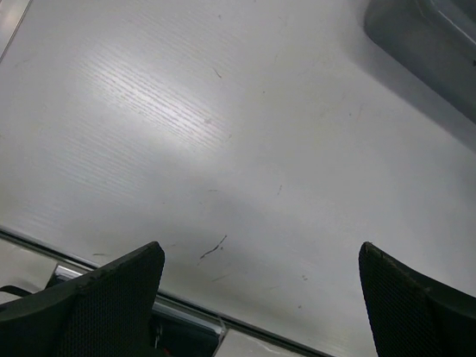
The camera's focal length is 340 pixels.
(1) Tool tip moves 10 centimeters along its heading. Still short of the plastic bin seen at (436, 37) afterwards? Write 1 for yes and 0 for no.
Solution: 1
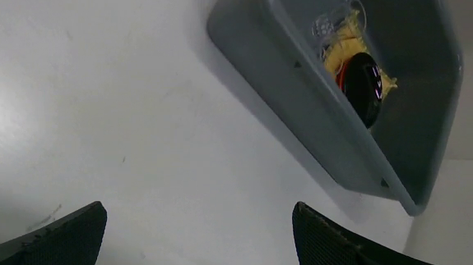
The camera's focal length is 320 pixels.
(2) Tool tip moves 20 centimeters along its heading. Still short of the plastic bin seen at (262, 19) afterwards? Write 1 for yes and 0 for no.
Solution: 1
